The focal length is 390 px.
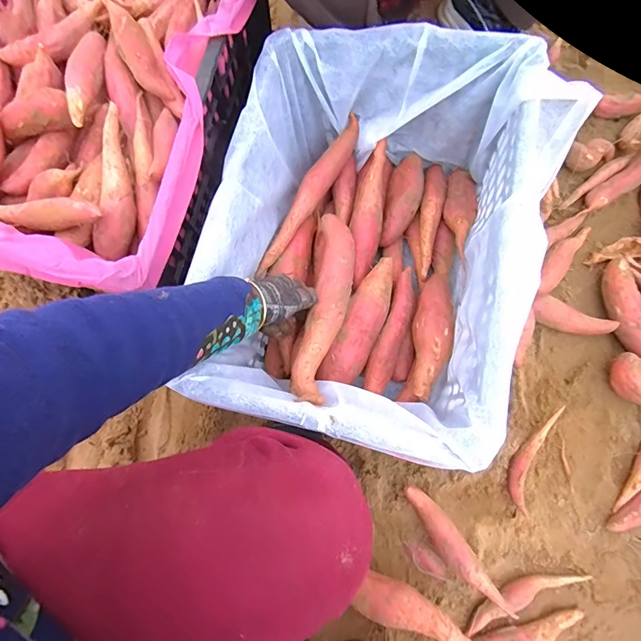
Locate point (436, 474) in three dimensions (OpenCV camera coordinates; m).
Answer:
(0.184, 0.243, 0.622)

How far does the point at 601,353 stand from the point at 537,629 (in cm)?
44.0

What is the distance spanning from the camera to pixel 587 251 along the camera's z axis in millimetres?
703

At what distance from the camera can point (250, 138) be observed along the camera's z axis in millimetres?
499

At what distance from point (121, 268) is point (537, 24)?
0.909 meters

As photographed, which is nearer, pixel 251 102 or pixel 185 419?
pixel 251 102

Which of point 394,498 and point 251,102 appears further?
point 394,498

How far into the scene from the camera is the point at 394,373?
604 mm

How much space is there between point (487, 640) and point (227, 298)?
0.630 m

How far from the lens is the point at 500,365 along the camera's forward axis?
15.37 inches

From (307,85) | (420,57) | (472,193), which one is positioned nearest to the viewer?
(420,57)

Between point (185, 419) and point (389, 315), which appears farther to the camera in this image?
point (185, 419)

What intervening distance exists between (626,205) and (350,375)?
61.4 centimetres

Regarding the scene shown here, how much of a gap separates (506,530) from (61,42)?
0.921 meters

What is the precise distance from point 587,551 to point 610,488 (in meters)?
0.105

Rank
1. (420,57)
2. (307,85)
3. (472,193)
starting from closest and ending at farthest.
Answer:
(420,57), (307,85), (472,193)

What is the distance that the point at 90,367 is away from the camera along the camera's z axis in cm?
24.7

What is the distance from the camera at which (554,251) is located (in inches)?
26.37

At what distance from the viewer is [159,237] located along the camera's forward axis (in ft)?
1.432

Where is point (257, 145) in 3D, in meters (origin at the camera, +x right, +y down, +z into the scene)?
(-0.082, -0.227, 0.510)

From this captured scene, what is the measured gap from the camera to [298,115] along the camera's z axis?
2.008 feet

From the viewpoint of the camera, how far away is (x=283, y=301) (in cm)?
47.4

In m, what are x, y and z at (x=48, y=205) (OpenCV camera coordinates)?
(-0.307, -0.130, 0.445)
